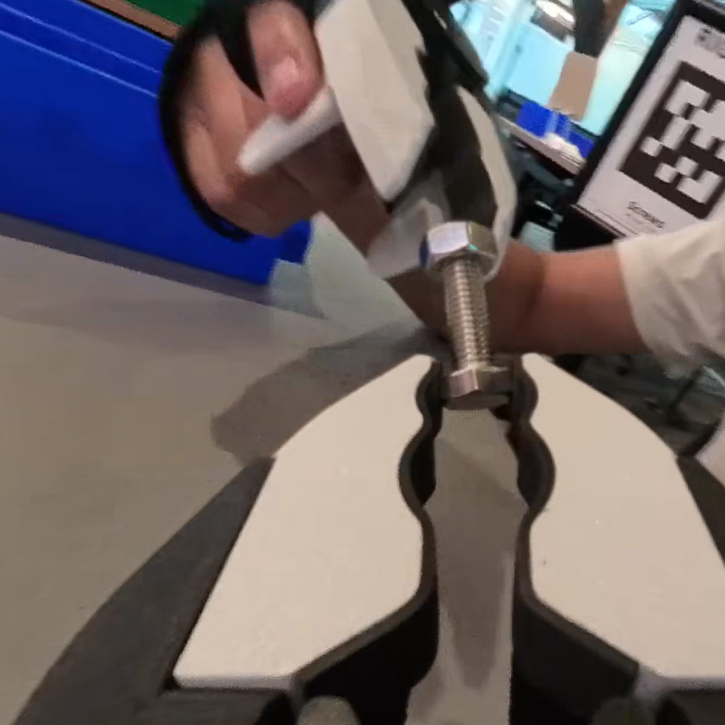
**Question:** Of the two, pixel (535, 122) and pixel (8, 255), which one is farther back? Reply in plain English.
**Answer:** The more distant is pixel (535, 122).

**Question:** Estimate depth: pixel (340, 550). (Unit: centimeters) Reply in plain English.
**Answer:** Around 7.8 centimetres.

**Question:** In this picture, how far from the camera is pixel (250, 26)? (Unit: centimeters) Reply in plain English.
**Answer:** About 18.3 centimetres.

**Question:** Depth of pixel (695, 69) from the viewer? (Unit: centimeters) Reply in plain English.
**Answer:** The depth is 68.7 centimetres.

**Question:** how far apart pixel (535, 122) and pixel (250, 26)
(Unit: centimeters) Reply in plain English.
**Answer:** Straight line: 309.1 centimetres.

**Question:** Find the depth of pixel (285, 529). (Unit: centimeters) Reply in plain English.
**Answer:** 8.3 centimetres or so.

